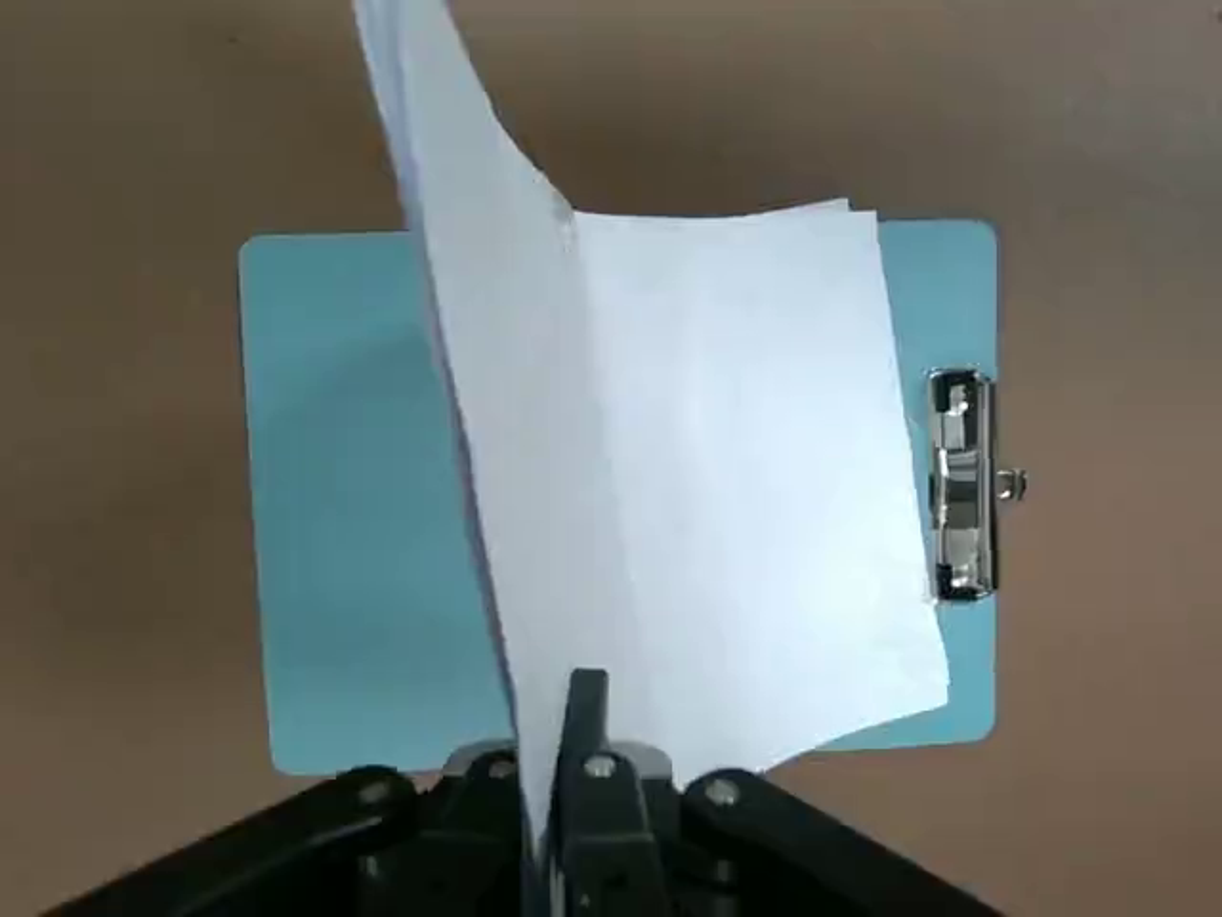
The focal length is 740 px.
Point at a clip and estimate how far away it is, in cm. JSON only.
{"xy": [963, 488], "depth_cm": 30.8}
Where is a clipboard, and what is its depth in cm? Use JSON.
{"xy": [344, 476], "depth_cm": 29.7}
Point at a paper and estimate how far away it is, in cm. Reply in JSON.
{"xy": [726, 516], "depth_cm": 29.4}
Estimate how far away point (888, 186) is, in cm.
30.3
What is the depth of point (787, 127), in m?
0.299
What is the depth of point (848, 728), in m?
0.311
